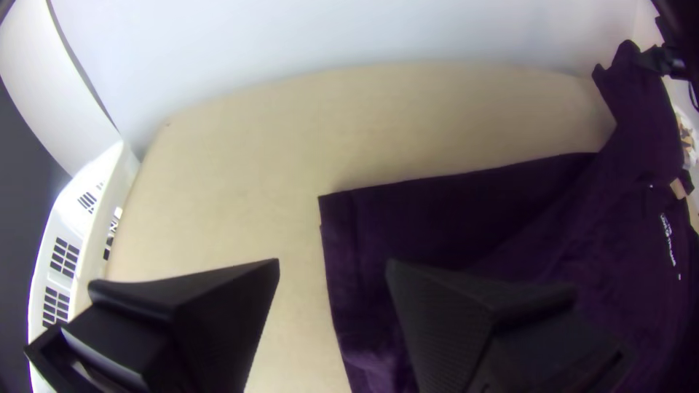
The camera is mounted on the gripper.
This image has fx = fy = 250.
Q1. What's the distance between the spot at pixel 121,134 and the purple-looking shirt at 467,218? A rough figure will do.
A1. about 0.92 m

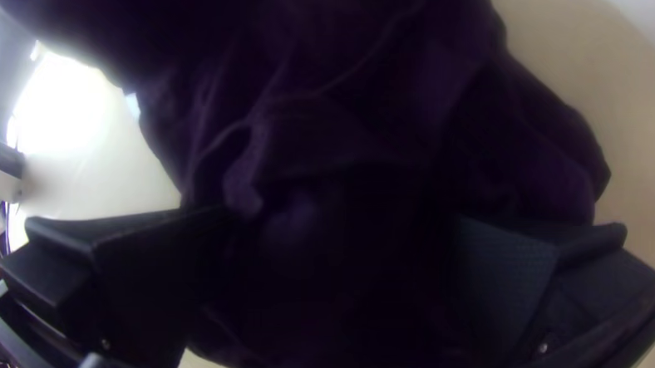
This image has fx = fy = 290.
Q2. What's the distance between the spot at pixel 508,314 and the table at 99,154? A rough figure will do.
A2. about 0.29 m

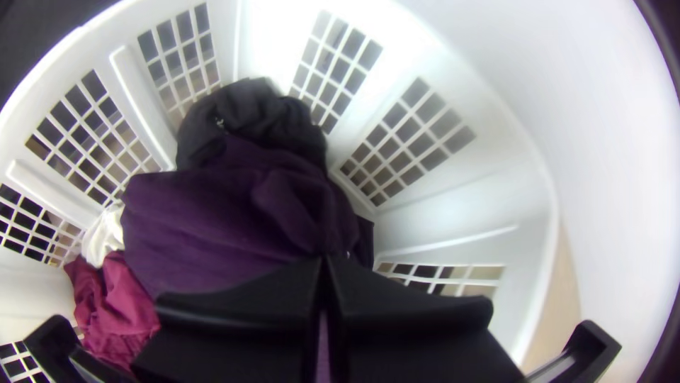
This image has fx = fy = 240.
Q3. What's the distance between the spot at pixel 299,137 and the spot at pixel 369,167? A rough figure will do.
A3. about 0.10 m

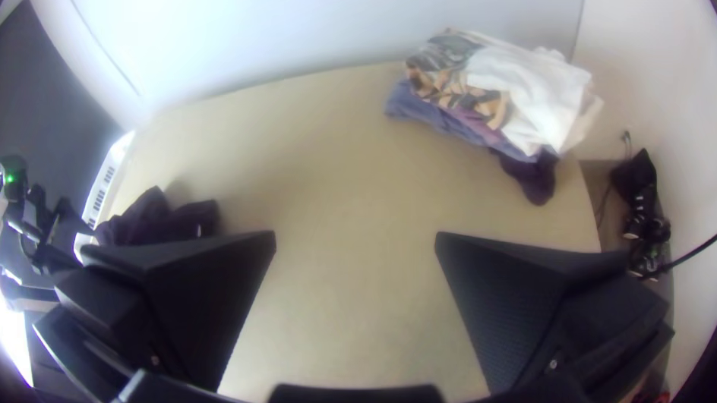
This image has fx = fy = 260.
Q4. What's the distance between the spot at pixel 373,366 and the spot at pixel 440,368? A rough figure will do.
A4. about 0.08 m

